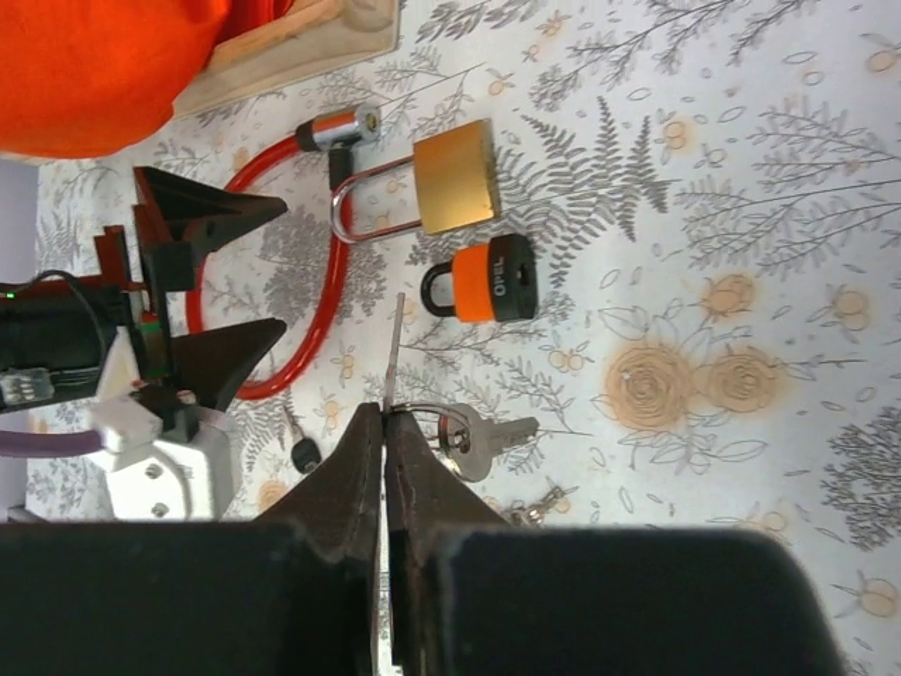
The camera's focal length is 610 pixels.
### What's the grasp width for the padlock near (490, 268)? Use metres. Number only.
0.041

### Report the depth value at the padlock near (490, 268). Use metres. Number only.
0.325

